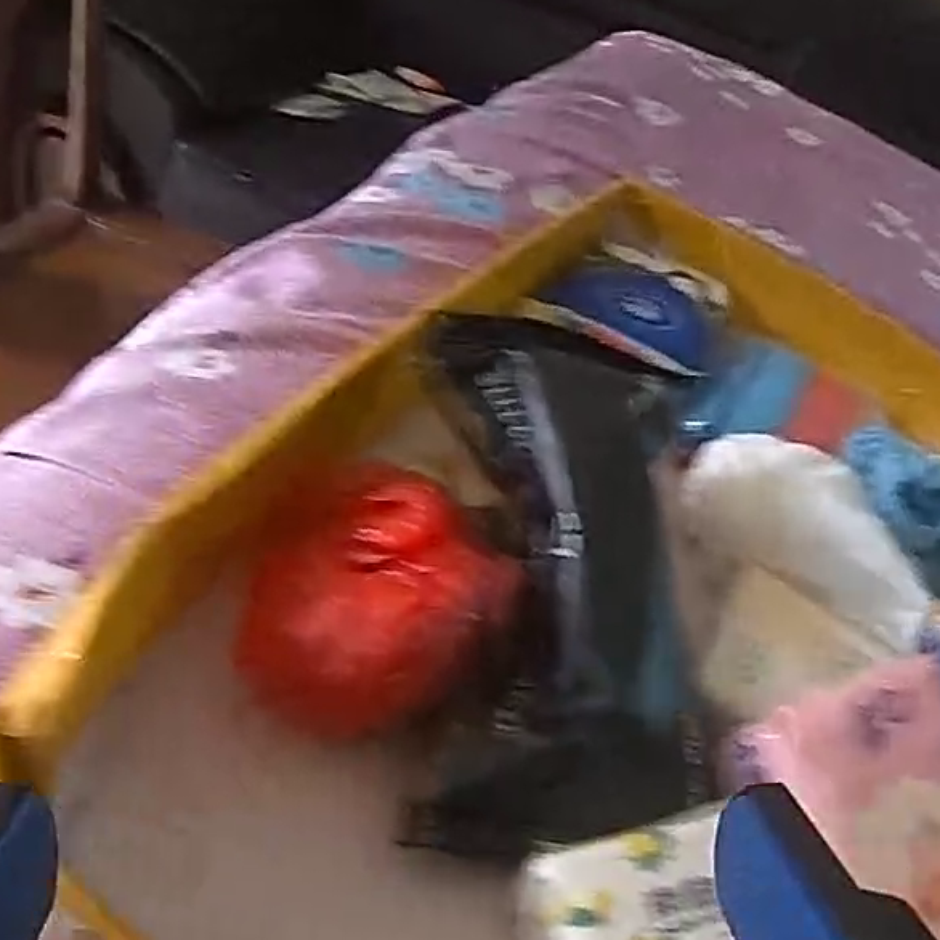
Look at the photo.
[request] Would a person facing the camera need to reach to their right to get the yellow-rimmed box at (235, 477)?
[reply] Yes
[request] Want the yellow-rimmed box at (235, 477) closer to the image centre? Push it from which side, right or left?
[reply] Left
